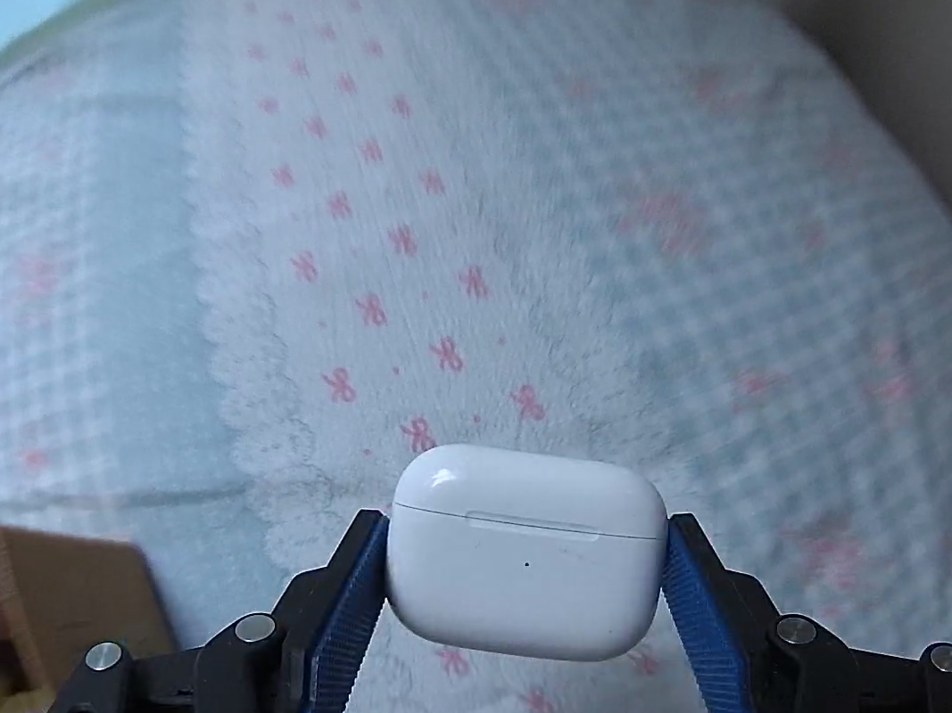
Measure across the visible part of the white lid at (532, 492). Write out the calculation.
Real size ≈ 1.5 cm
Edges: (528, 525), (537, 454)
Apparent size = sqrt((537 - 528)^2 + (525 - 454)^2) = 72 px
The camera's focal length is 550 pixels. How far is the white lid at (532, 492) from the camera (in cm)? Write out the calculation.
Distance from the camera = focal length * real size / apparent size = 550 * 1.5 / 72 = 11.5 cm
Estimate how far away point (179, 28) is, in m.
0.27
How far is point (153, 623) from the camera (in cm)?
16.7
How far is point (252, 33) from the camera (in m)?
0.28
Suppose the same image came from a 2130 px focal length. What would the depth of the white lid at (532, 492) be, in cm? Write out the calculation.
Distance from the camera = focal length * real size / apparent size = 2130 * 1.5 / 72 = 44.4 cm
